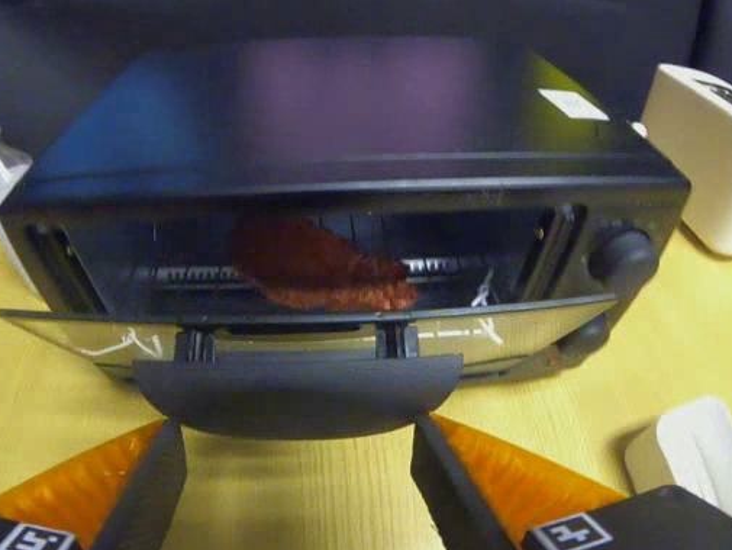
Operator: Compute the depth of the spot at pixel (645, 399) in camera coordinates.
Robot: Approximately 27.8 centimetres
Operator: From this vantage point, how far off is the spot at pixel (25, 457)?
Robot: Approximately 23.3 centimetres
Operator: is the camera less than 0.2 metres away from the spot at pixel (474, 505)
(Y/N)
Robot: Y
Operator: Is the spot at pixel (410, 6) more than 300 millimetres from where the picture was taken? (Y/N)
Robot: Y
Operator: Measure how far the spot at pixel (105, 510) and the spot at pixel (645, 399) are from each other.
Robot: Approximately 32.1 centimetres
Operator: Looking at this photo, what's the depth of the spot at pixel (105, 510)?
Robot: Approximately 8.5 centimetres
